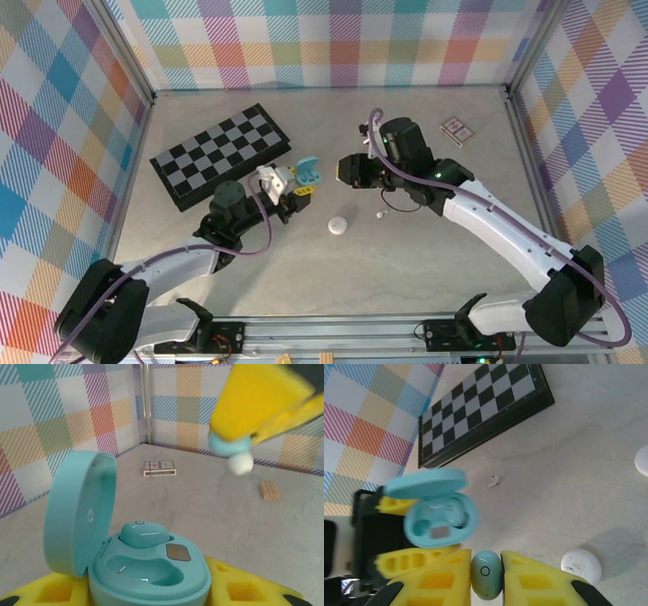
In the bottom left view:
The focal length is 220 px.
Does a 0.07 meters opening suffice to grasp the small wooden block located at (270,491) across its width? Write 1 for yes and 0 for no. 1
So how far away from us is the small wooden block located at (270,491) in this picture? roughly 48.4 centimeters
